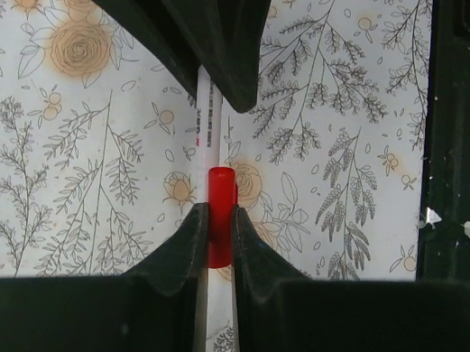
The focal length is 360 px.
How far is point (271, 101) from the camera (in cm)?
23.2
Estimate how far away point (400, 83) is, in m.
0.233
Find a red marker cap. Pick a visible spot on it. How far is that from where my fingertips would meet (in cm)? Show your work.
Where the fingertips would meet: at (220, 214), depth ≈ 14.9 cm
Red marker cap: at (222, 177), depth ≈ 13.8 cm
Ahead = object depth - fingertip depth = 13.8 - 14.9 = -1.1 cm
Right of the fingertips ≈ 0.1 cm
Down from the fingertips ≈ -1.6 cm
Total distance = sqrt(ahead^2 + right^2 + down^2) = sqrt((-1.1)^2 + 0.1^2 + (-1.6)^2) = 1.9 cm
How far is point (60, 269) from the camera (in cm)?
21.7
